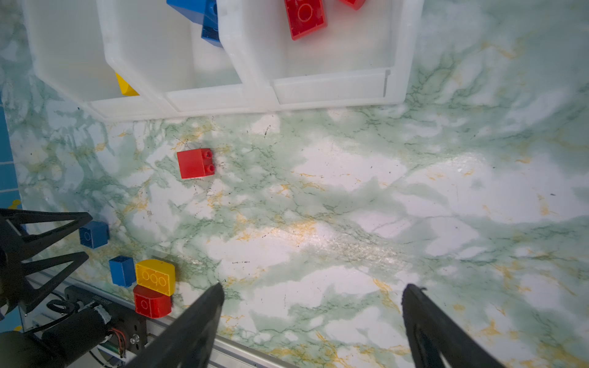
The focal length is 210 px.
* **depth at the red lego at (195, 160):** 249 mm
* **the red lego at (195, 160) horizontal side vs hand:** left
